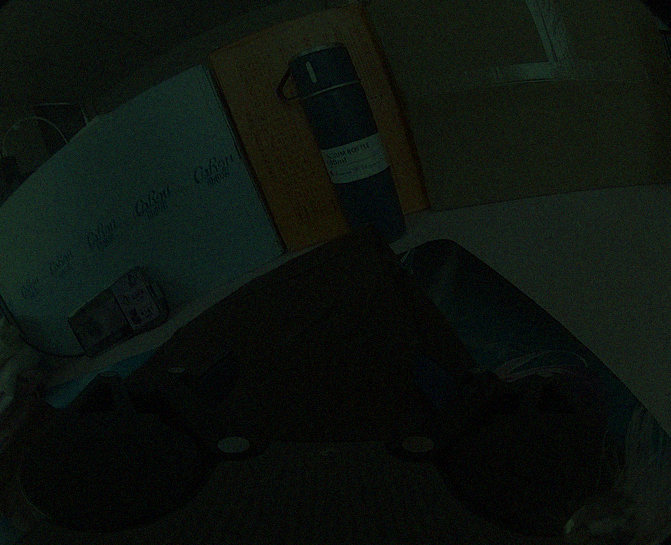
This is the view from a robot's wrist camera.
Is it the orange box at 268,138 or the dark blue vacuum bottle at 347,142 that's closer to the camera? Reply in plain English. When the orange box at 268,138 and the dark blue vacuum bottle at 347,142 are compared by distance to the camera, the closer is the dark blue vacuum bottle.
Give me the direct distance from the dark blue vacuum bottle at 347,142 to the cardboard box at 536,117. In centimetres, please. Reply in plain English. The estimated distance from the cardboard box at 536,117 to the dark blue vacuum bottle at 347,142 is 22.3cm.
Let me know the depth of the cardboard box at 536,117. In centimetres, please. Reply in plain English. Relative to the camera, the cardboard box at 536,117 sits at a depth of 25.8cm.
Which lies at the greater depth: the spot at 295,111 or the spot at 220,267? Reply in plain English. Given the spot at 295,111 and the spot at 220,267, the farther one from the lens is the spot at 220,267.
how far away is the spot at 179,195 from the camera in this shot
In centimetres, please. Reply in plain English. Measured from the camera, the spot at 179,195 is 35.1cm away.
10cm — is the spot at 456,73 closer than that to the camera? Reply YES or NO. NO.
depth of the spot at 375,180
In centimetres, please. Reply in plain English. The camera is separated from the spot at 375,180 by 31.0cm.
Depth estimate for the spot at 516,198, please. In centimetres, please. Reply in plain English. The depth of the spot at 516,198 is 32.5cm.
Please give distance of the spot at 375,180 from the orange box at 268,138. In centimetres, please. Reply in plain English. From the spot at 375,180 to the orange box at 268,138 it is 14.5cm.
